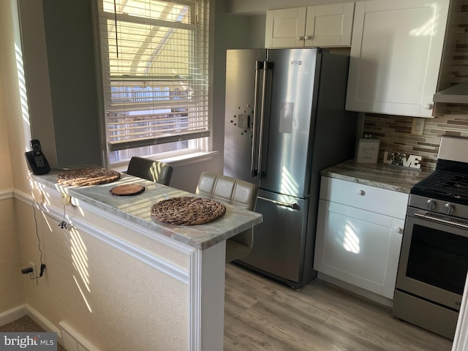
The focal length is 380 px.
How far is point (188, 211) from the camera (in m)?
1.595
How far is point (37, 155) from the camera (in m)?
2.074
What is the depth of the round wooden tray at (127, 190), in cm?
184.1
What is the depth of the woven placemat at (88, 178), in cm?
205.7
